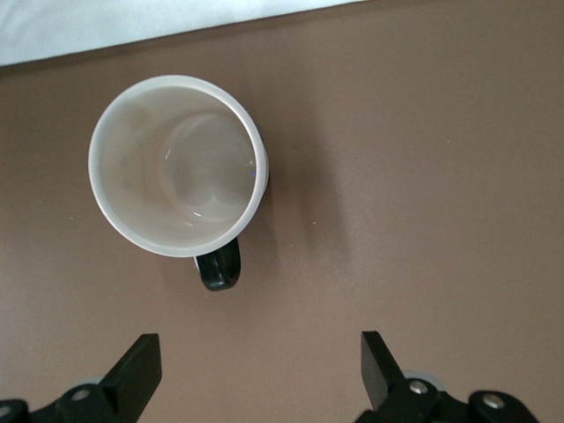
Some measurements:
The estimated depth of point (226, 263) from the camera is 21.7 centimetres.
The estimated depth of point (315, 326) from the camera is 27.8 centimetres.
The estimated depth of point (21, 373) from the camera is 29.0 centimetres.
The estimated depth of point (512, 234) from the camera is 26.5 centimetres.
